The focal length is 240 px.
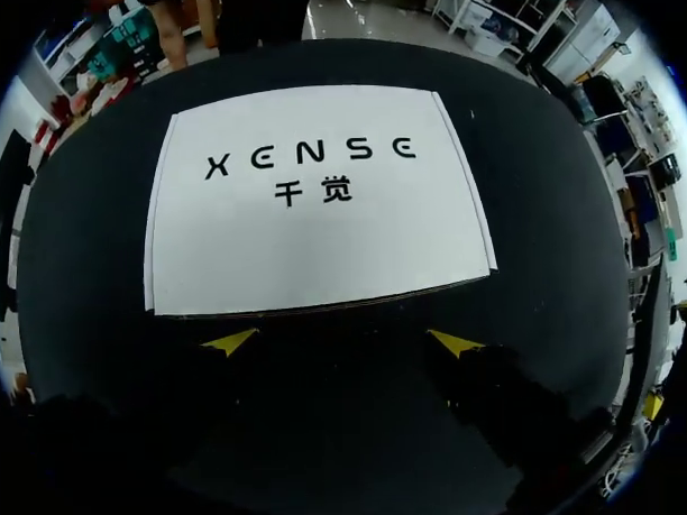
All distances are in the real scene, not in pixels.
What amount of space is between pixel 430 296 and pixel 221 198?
155 mm

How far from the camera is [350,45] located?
0.194 metres

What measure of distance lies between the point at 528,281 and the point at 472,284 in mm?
67

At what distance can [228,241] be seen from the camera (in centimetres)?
14.0

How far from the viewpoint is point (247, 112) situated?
15.5 centimetres

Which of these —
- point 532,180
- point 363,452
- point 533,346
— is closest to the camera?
point 363,452

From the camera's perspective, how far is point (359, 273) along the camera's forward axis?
0.476ft

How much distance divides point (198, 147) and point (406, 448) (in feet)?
0.926

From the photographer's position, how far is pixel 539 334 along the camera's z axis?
153mm

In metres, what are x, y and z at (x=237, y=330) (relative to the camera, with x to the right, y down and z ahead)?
(-0.067, 0.047, 0.135)

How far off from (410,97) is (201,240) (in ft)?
0.704

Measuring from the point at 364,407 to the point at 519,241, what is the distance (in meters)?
0.182

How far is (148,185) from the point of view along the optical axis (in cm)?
14.5

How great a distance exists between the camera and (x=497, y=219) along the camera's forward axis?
16.6cm

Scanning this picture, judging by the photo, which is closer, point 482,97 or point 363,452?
point 363,452

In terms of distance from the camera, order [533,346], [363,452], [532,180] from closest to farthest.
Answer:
[363,452] → [533,346] → [532,180]

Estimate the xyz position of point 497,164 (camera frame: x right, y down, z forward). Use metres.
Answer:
(0.147, -0.087, 0.178)

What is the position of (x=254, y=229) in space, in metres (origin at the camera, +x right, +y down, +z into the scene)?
(-0.056, -0.017, 0.141)

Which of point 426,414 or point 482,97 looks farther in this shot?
point 482,97

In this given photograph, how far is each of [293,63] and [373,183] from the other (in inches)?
6.61

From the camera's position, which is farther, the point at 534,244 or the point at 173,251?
the point at 534,244

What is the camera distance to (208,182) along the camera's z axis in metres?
0.143

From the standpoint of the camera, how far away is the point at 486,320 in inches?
5.94
